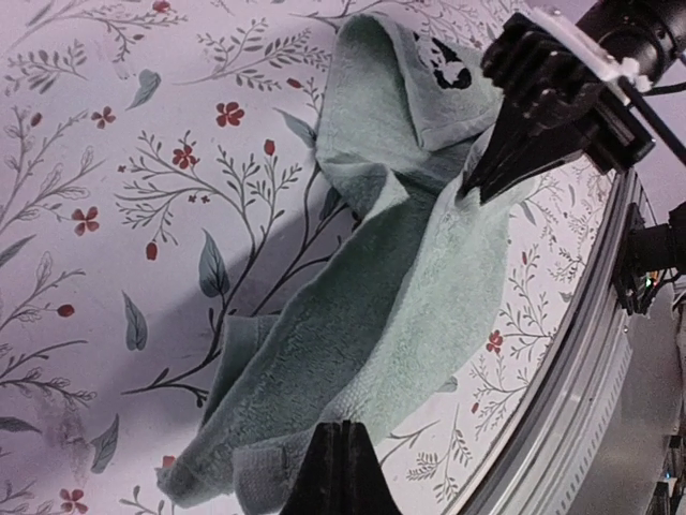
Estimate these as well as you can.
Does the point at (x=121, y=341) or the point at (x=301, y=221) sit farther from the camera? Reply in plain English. Out of the point at (x=121, y=341) and the point at (x=301, y=221), the one further from the camera is the point at (x=301, y=221).
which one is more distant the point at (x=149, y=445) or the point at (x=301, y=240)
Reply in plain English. Checking the point at (x=149, y=445) against the point at (x=301, y=240), the farther from the camera turns out to be the point at (x=301, y=240).
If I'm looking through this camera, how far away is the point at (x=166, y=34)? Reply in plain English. The z-distance from the camera to the point at (x=166, y=34) is 17.2 centimeters.
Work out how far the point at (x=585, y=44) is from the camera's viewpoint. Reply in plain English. The z-distance from the camera to the point at (x=585, y=44) is 8.8 centimeters.
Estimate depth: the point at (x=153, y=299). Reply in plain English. The point at (x=153, y=299) lies at roughly 14.9 centimeters from the camera.
